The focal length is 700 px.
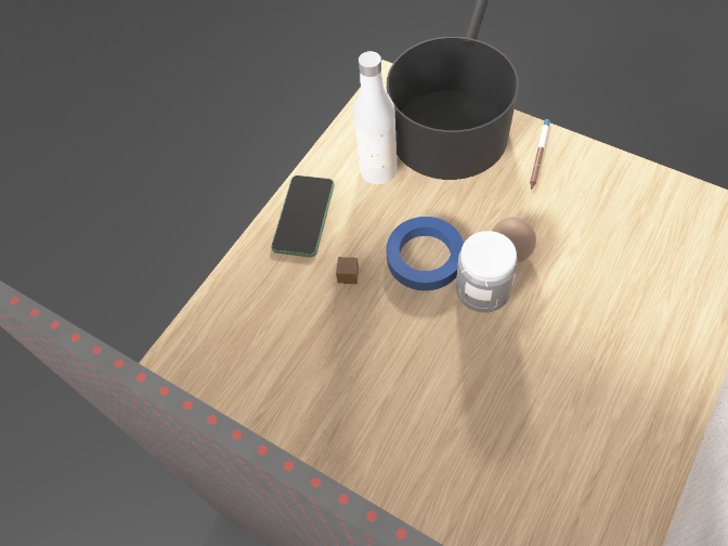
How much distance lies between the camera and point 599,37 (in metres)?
2.200

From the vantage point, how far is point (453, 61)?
45.13 inches

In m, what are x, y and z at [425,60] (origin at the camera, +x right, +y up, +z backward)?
(0.100, 0.346, -1.137)

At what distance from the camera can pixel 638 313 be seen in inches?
38.08

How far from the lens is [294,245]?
41.57 inches

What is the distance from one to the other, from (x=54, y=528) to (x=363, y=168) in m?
1.086

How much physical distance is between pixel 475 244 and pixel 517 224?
0.296 feet

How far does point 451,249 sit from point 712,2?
179.4 cm

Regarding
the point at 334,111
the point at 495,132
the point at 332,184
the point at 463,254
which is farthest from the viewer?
the point at 334,111

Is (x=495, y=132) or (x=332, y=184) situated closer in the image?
(x=495, y=132)

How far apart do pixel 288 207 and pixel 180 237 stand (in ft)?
2.988

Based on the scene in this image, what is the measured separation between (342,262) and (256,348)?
172 millimetres

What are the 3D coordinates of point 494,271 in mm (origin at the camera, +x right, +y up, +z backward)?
(169, 2, -902)

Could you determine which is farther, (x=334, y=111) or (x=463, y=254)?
(x=334, y=111)

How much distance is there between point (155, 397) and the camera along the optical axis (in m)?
0.557

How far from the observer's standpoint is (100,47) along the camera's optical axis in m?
2.334

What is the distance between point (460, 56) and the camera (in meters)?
1.136

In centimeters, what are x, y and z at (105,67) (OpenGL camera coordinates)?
(-83.4, 66.3, -228.2)

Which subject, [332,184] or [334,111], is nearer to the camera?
[332,184]

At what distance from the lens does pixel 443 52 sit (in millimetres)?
1132

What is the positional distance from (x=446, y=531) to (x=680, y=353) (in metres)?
0.395

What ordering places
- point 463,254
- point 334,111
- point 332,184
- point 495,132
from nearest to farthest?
1. point 463,254
2. point 495,132
3. point 332,184
4. point 334,111

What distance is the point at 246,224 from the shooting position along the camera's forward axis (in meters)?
1.926
